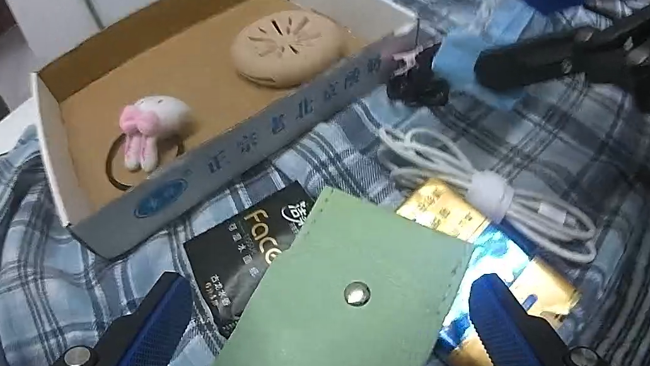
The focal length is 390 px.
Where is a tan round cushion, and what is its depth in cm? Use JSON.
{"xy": [284, 50], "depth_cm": 26.5}
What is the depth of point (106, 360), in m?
0.067
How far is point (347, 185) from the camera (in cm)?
19.5
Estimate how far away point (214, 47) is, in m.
0.297
